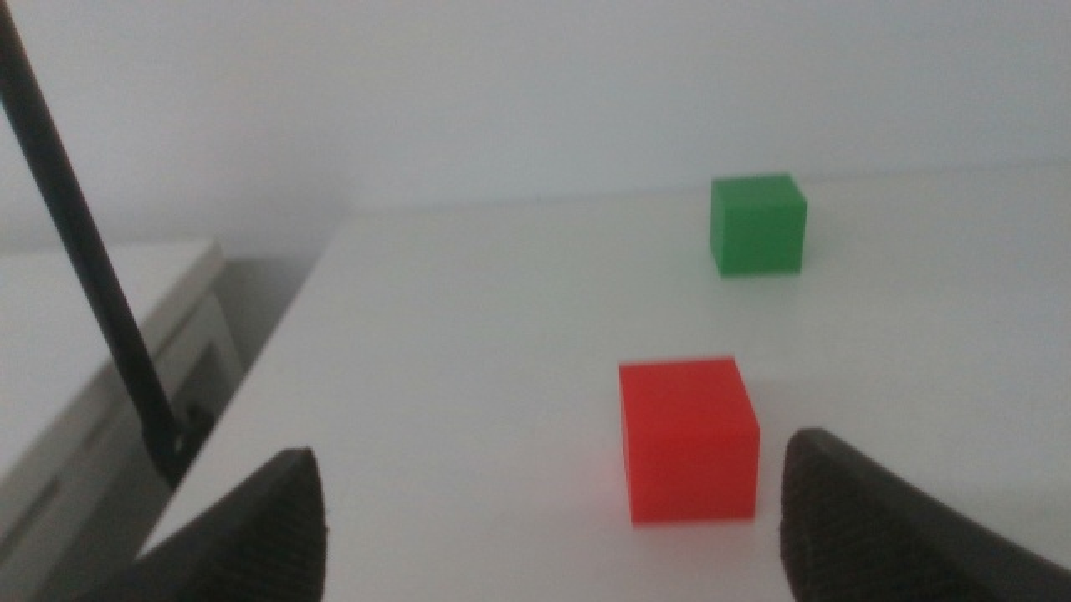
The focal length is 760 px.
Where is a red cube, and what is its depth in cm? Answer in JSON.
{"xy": [690, 425], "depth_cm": 30.5}
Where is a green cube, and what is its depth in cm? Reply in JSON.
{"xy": [757, 203], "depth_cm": 48.5}
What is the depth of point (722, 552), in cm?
31.1
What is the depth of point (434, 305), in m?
0.524
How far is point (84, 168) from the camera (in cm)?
63.5
